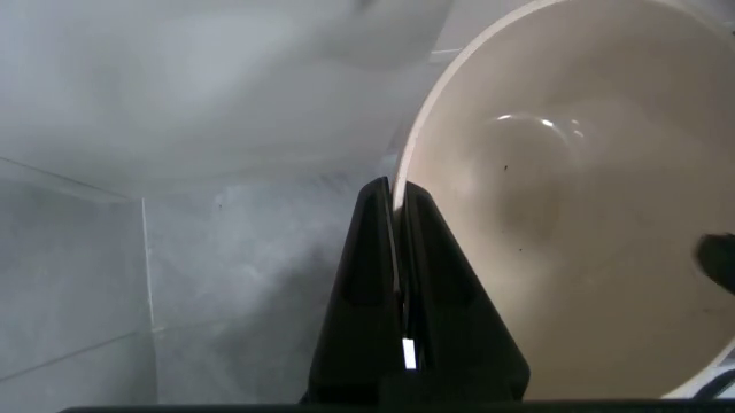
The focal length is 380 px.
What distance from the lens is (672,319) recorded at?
13.5 cm

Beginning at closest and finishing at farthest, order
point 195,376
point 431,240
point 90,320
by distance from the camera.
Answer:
point 431,240
point 90,320
point 195,376

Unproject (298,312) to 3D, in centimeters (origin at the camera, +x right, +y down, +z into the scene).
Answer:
(-12.4, 18.4, 67.5)

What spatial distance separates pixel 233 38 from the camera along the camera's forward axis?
0.220 m

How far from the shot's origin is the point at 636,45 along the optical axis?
12.7 cm

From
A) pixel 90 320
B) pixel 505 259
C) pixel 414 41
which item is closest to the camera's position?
pixel 505 259

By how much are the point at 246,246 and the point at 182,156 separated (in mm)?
293

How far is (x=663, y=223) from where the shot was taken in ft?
0.483

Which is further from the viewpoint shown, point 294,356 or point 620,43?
point 294,356

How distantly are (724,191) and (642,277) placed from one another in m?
0.041

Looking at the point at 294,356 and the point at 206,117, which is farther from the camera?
the point at 294,356

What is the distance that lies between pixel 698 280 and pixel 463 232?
8.7 cm

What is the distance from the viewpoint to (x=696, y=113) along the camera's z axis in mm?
133

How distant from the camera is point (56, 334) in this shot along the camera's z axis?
42.8 centimetres

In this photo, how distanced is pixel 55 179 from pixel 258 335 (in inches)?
15.63

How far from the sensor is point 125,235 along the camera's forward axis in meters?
0.598

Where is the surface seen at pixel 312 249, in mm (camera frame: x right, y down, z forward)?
(-98, 70, 680)

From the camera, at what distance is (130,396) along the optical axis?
0.563m

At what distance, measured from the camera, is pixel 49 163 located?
0.351 m

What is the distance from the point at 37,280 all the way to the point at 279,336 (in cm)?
36.6

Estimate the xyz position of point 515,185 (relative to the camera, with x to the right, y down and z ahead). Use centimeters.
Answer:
(6.5, -1.1, 16.4)

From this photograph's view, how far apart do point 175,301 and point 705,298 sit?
2.286 ft

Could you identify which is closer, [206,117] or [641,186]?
[641,186]
